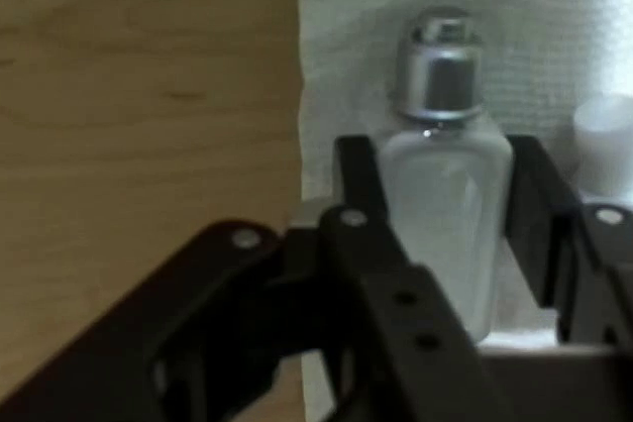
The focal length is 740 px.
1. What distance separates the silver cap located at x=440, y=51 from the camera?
157mm
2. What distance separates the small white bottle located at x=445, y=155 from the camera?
157mm
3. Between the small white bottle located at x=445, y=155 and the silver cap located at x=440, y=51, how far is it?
22mm
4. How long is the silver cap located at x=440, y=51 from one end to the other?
26mm
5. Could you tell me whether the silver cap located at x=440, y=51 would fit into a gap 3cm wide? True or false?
true
